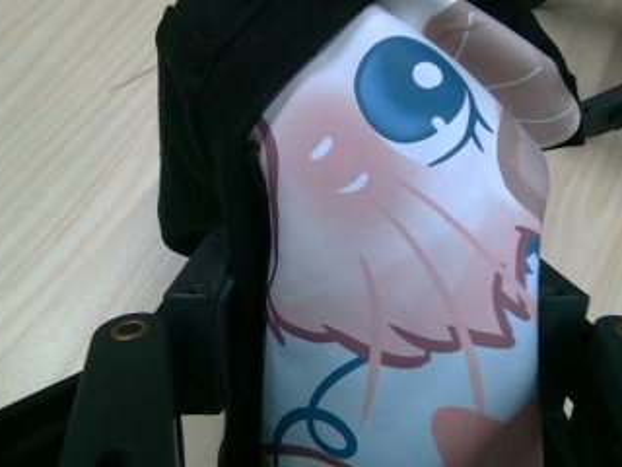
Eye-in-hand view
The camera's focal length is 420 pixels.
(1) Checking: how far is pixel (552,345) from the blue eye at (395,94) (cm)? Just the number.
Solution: 5.0
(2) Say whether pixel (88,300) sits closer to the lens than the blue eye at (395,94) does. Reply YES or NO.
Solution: NO
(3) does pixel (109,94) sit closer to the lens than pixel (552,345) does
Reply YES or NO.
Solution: NO
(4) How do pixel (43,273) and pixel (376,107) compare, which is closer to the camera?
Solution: pixel (376,107)
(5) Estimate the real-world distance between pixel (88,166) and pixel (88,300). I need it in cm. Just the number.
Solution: 6.5
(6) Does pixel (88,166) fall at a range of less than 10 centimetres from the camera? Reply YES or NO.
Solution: NO
